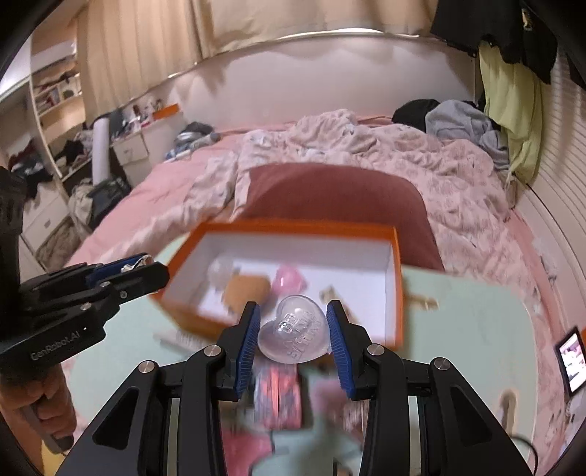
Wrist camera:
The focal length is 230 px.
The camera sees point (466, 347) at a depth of 16 cm.
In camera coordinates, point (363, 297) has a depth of 23 cm.
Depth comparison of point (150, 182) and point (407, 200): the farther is point (150, 182).
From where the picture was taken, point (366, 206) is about 27 cm away.
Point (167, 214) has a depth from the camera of 48 cm.
